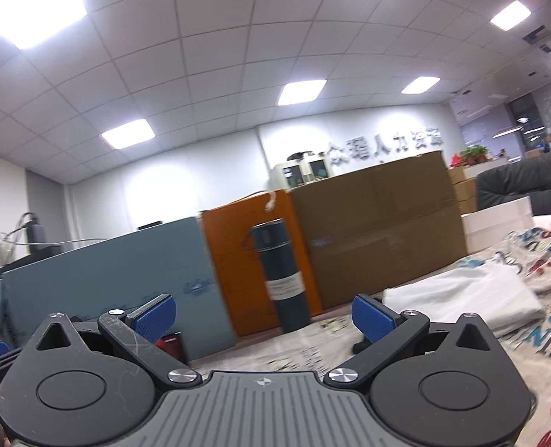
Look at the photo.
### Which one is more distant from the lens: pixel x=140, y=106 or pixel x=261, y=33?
Pixel x=140, y=106

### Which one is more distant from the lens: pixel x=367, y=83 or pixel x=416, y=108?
Pixel x=416, y=108

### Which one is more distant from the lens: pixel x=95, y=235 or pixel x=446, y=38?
Pixel x=95, y=235

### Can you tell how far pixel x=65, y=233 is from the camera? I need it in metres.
3.16 m

